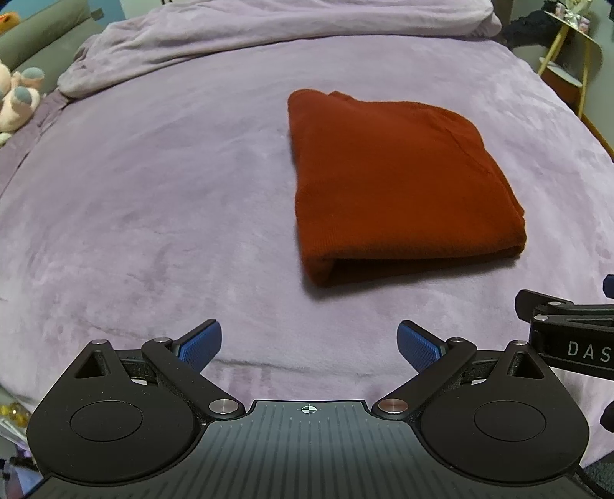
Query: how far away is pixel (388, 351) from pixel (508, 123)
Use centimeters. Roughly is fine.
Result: 43 cm.
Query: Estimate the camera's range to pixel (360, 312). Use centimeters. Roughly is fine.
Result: 22 cm.
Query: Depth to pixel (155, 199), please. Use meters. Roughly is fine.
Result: 0.32 m.
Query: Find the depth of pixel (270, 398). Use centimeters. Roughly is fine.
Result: 20 cm.
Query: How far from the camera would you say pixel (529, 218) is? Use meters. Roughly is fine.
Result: 0.26 m.
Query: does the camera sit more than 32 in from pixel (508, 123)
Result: No.
